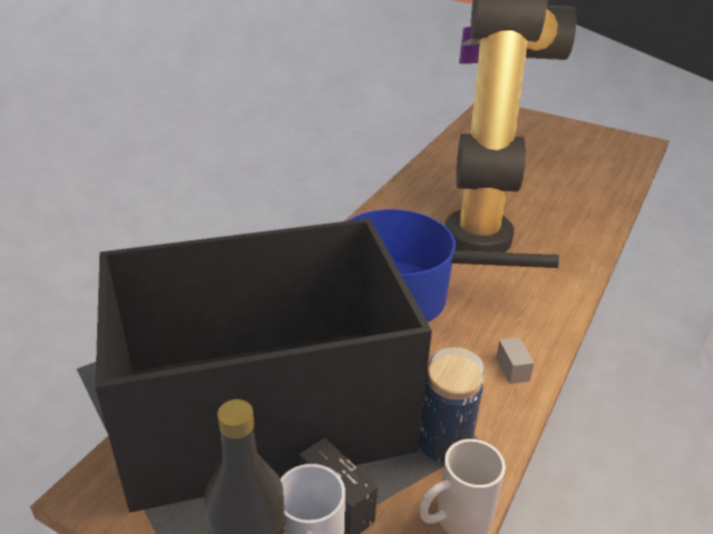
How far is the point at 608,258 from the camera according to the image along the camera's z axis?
1.345 metres

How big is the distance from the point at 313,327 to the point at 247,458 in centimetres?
49.0

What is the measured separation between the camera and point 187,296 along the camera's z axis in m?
1.007

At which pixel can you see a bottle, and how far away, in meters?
[243,481], 0.633 meters

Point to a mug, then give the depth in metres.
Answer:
(465,498), 0.803 metres

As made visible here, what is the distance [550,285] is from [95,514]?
0.838 meters

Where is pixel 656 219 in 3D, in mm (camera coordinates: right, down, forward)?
(1183, -187, 2741)

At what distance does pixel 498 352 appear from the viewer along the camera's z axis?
3.593 feet

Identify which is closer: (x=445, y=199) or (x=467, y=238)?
(x=467, y=238)

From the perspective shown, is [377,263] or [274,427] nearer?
[274,427]

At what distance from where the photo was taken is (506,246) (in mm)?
1338

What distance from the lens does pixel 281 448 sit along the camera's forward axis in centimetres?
87.2

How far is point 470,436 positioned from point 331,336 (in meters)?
0.306

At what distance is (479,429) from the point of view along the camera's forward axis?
98.8 centimetres

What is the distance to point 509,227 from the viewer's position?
136.1 cm

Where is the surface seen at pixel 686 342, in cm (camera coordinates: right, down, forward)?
(102.3, 23.3, 215.3)

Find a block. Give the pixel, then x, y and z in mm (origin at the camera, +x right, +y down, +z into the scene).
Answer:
(515, 361), at (239, 142, 1048)

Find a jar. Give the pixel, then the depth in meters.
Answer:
(449,404), 0.867 meters

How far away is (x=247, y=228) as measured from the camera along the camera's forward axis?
2.609 m

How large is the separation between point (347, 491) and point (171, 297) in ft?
1.260

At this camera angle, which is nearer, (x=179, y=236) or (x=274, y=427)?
(x=274, y=427)
